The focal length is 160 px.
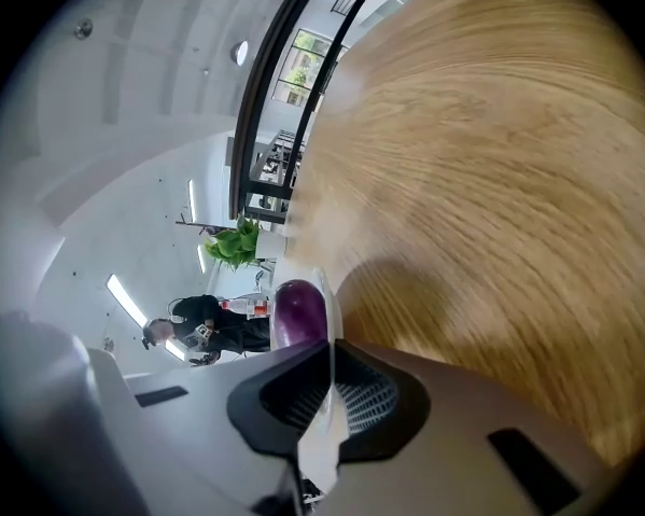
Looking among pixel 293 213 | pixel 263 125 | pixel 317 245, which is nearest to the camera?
pixel 317 245

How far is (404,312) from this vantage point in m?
0.085

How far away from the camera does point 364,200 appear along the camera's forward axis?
0.139 metres

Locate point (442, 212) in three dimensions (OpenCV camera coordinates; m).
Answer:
(0.061, -0.024, 0.070)

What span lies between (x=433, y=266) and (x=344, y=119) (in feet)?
0.852

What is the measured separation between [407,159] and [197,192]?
5869 mm

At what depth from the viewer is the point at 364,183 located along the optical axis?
0.462ft

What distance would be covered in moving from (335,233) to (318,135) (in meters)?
0.319

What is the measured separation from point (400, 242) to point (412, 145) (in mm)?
68

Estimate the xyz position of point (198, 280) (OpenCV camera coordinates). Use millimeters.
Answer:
(-4569, 807, 5202)

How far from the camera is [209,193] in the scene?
4.287 metres

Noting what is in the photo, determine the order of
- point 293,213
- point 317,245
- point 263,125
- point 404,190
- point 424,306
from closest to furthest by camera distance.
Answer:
1. point 424,306
2. point 404,190
3. point 317,245
4. point 293,213
5. point 263,125

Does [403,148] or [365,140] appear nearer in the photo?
[403,148]

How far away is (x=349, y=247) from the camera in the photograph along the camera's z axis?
6.04 inches

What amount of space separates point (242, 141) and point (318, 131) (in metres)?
0.299

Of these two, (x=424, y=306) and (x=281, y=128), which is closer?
(x=424, y=306)

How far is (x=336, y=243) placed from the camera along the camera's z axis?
18.1 centimetres

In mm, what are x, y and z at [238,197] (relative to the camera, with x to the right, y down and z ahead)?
(-341, -244, 604)

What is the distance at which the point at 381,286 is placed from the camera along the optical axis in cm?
10.7

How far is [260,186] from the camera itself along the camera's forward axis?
606 millimetres

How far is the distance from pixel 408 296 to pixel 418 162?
8.4 cm

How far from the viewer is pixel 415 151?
87 mm

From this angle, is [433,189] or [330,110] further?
[330,110]
